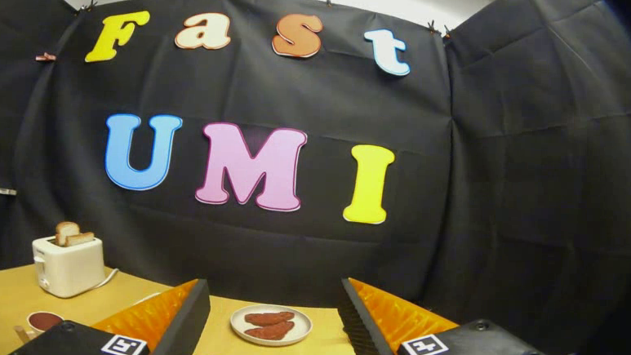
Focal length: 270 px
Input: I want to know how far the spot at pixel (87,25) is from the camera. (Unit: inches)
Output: 30.0 in
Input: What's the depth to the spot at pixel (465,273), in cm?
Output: 80.4 cm
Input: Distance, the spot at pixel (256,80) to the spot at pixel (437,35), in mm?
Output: 949 mm
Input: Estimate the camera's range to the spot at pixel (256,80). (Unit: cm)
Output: 88.1 cm
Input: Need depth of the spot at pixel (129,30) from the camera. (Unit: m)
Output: 0.803 m
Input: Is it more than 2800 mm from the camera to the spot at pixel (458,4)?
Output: nope
